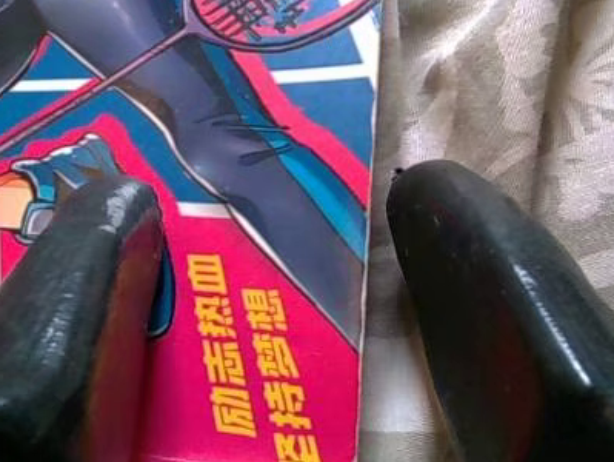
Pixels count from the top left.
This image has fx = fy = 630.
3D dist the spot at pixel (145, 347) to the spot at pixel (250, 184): 3.1 centimeters
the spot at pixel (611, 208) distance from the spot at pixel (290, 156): 5.4 centimeters
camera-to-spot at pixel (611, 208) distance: 10.5 centimeters
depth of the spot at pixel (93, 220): 9.0 centimeters
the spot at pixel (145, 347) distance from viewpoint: 9.6 centimeters
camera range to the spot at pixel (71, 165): 10.8 centimeters
